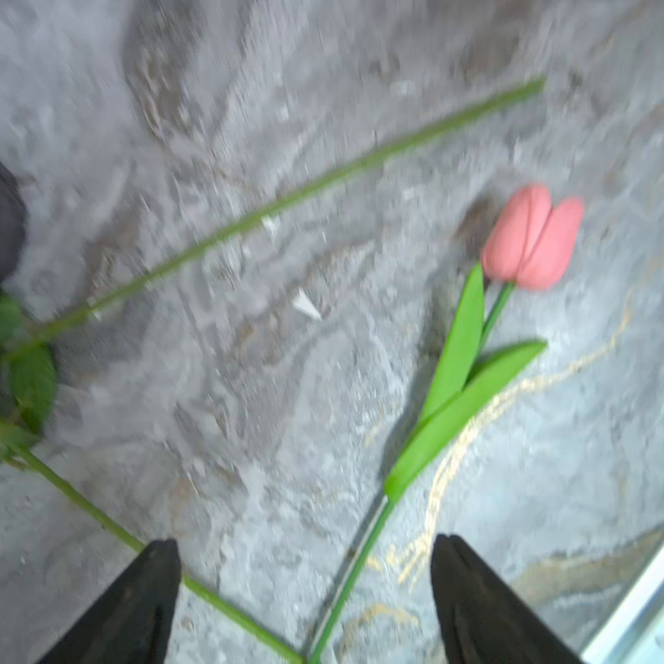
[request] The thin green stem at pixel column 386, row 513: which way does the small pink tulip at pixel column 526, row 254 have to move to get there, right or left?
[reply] Left
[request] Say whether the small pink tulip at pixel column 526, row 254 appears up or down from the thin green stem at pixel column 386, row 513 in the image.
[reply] Up
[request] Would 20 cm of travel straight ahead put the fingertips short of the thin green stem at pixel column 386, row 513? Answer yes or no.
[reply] No
